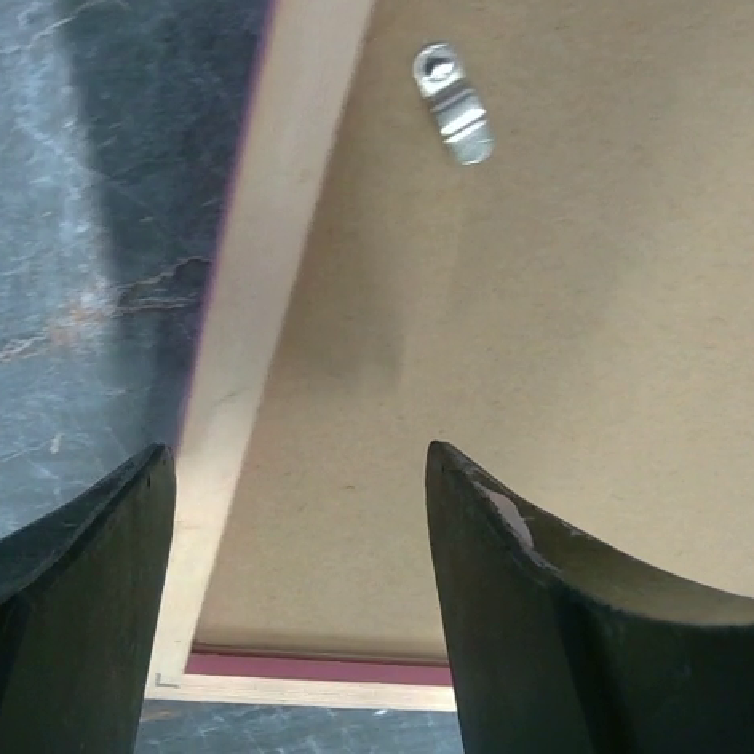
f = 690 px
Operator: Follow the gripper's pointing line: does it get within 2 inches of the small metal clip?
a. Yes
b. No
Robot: b.
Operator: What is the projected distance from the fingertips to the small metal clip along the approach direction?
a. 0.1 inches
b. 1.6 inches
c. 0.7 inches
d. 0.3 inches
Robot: b.
